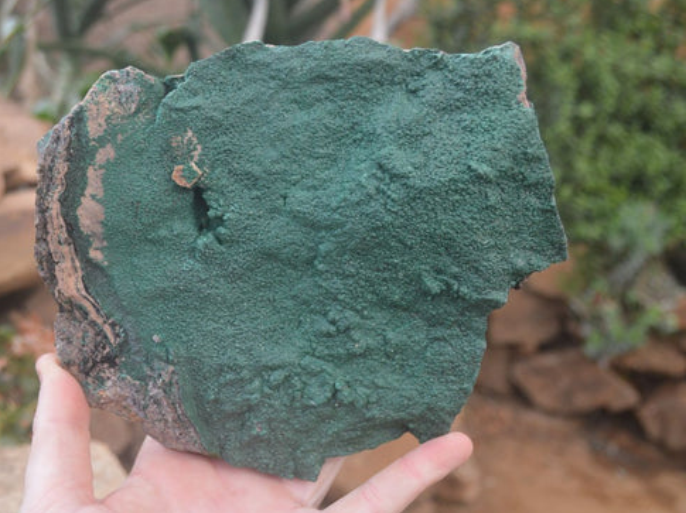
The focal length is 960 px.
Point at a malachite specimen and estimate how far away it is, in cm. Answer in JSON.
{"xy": [292, 242], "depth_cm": 36.3}
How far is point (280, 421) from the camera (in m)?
0.379
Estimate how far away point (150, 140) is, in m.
0.357
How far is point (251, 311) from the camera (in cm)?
36.9
